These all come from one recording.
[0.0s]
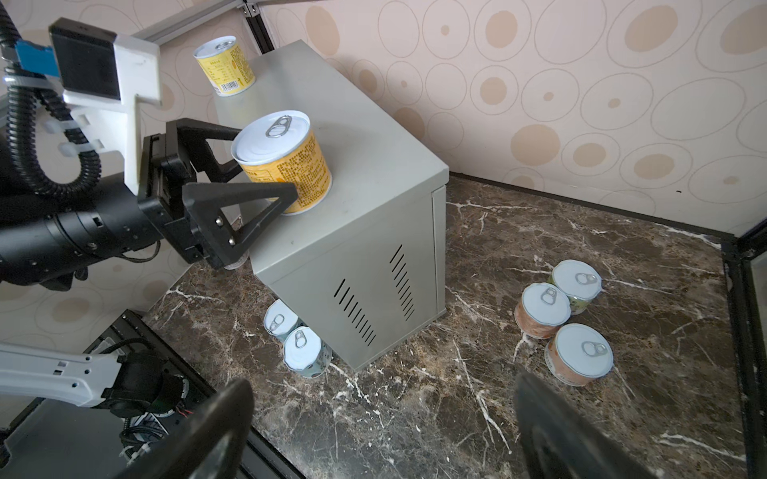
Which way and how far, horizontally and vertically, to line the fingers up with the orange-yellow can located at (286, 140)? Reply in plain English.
Roughly 81 millimetres left and 52 millimetres up.

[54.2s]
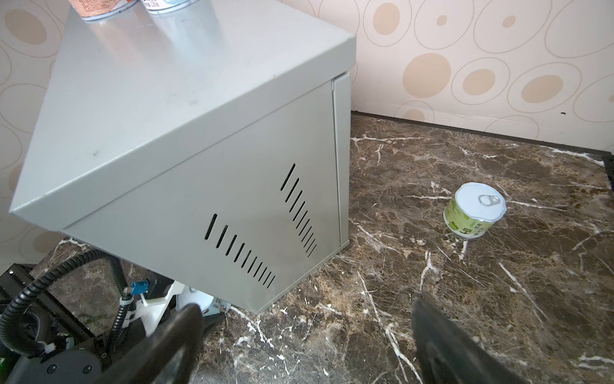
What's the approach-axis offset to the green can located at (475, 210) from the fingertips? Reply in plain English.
248 millimetres more.

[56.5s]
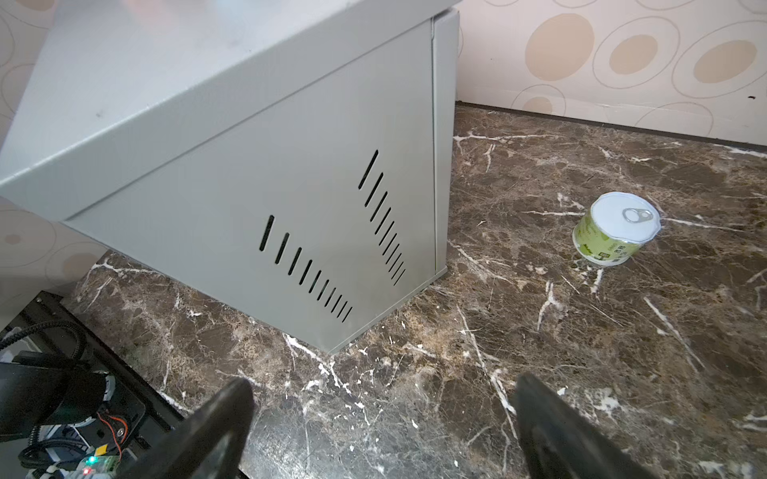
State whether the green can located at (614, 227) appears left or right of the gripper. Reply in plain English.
Right.

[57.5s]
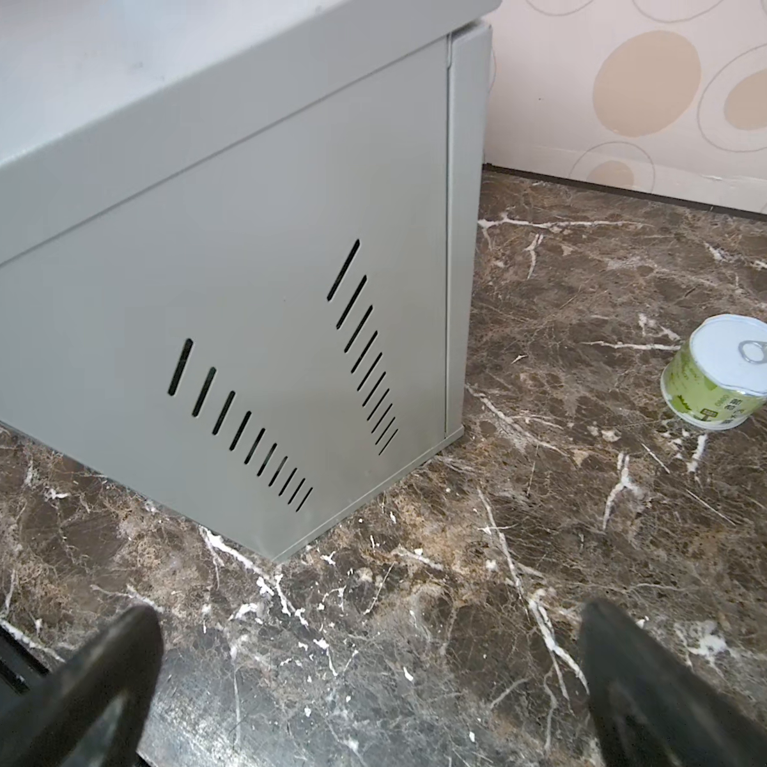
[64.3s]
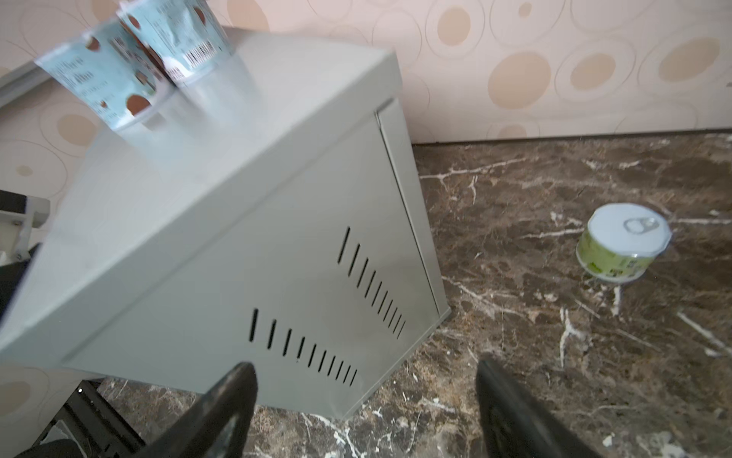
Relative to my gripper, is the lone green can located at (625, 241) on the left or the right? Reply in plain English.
That's right.

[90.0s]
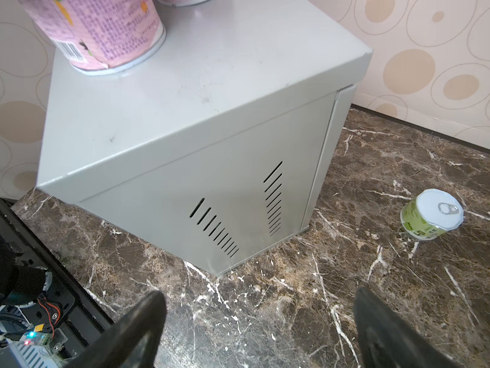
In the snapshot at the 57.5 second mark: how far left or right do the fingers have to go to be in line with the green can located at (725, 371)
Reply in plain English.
295 millimetres right, more or less.

